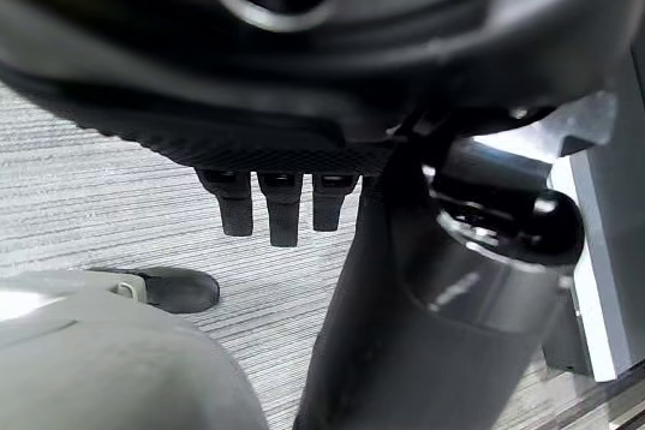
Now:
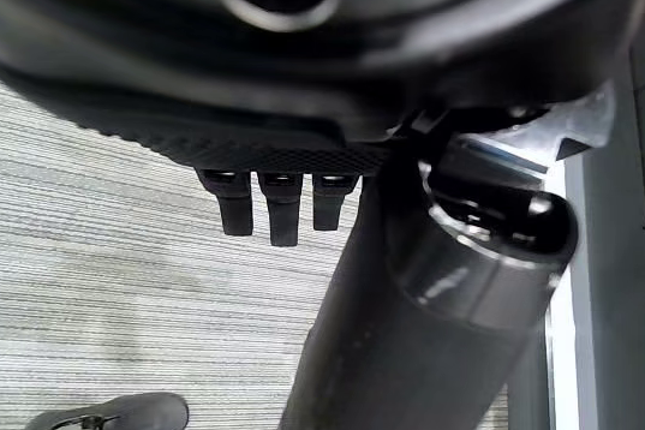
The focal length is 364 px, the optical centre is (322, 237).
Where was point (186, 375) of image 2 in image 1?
[214, 240]
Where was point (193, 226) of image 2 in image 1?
hidden
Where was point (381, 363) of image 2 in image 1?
on the gripper
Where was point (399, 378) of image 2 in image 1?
on the gripper
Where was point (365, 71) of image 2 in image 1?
on the gripper
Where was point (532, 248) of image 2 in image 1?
on the gripper
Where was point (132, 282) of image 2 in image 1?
[134, 171]
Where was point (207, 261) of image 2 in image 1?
hidden
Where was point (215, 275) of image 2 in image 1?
hidden
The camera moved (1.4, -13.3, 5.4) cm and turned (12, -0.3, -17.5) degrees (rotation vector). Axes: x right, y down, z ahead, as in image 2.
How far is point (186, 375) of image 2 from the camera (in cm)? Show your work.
Match in image 1: (214, 240)
Lens distortion: small
With the camera's turn undone = (214, 240) rotated by (-12, 0.3, 17.5) degrees = (207, 283)
Disparity in y = 283 - 375 = -92 px
Pixels from centre = 283 - 237 = 46 px
Depth = (focal length * move down - pixels from centre * move ahead) / disparity = (364 * (-13.3) - 46 * 5.4) / (-92) = (-4841.2 - 248.4) / (-92) = -5089.6 / (-92) = 55.3 cm
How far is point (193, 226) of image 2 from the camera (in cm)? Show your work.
Match in image 1: hidden, so can't triangulate
Estimated depth: about 58.8 cm
